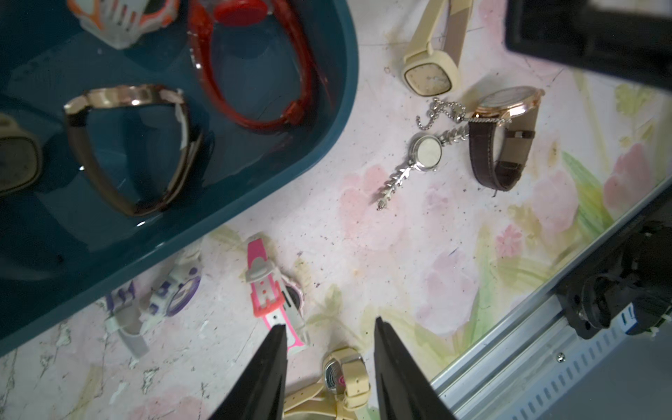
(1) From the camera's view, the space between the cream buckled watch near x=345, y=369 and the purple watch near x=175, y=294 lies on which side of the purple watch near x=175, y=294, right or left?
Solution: right
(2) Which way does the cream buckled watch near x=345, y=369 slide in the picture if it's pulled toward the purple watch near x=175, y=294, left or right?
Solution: left
